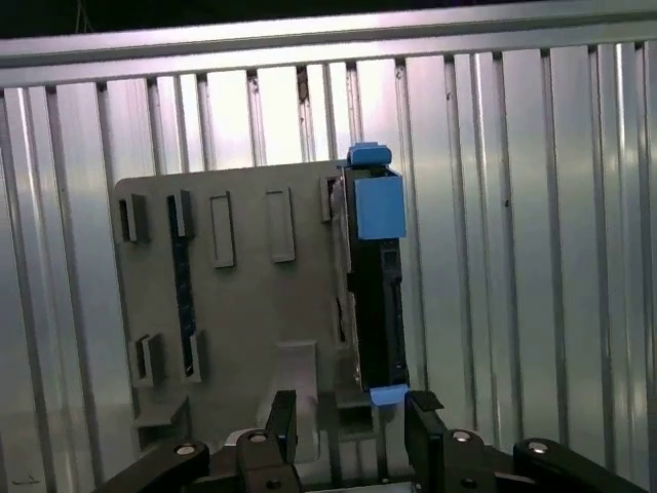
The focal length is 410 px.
Operator: Compare the depth of point 271,478 and point 541,344; which is closer to the camera?
Robot: point 271,478
Operator: Is it more than 200 mm from the camera to point 239,338? Write 1 for yes and 0 for no.
Robot: 1
Operator: Give the depth of point 104,334 relative to the camera. I need it in millimetres.
Robot: 331
Operator: Relative to the camera, is point 172,320 nearer than point 388,309? Write 1 for yes and 0 for no.
Robot: 0
Operator: What's the camera's distance to point 270,232, in millimetres?
Robot: 320
